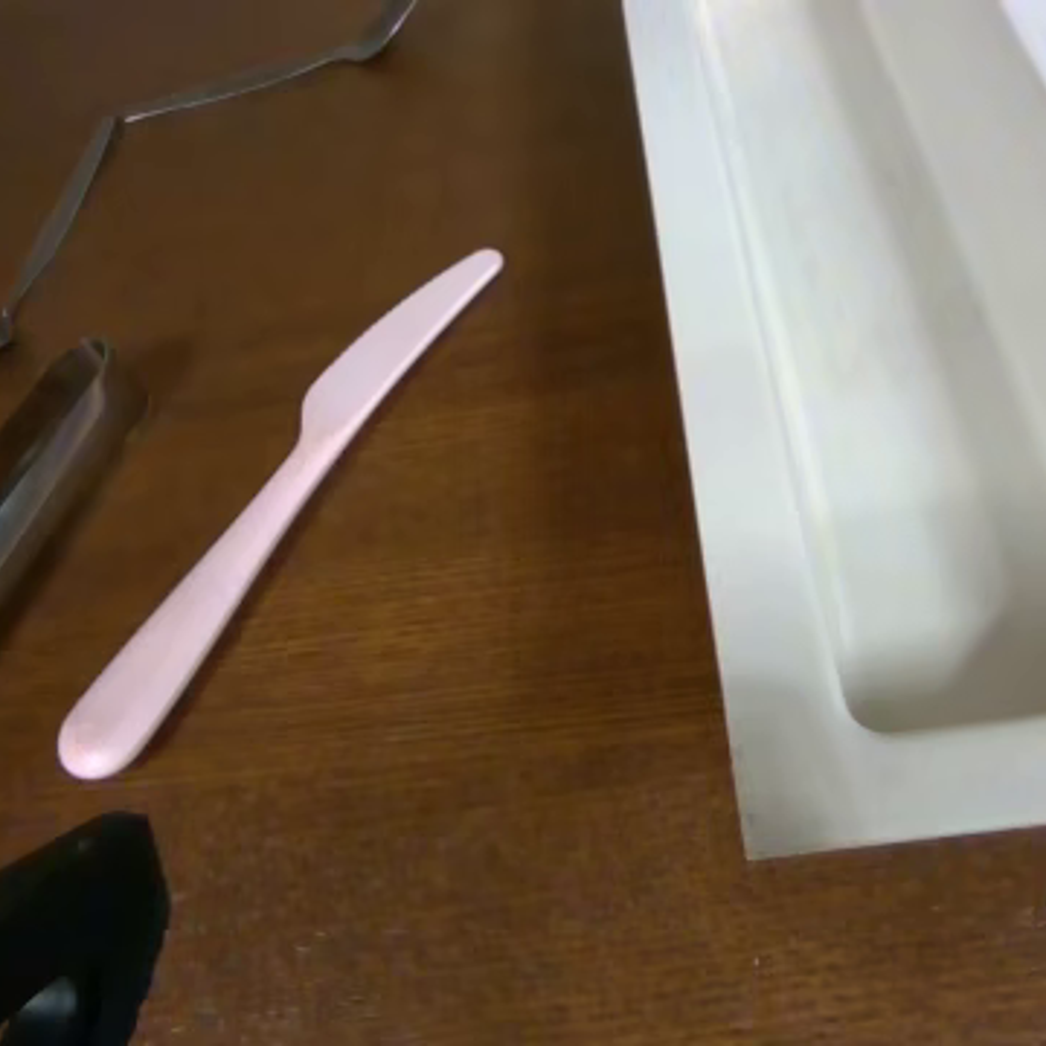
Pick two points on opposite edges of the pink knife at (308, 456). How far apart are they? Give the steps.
Real size: about 16.4 cm
Edges: (73, 773), (448, 270)
Apparent size = sqrt((448 - 73)^2 + (773 - 270)^2) = 627 px
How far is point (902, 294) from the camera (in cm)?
24.7
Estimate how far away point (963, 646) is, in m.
0.196
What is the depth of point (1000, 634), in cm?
19.6
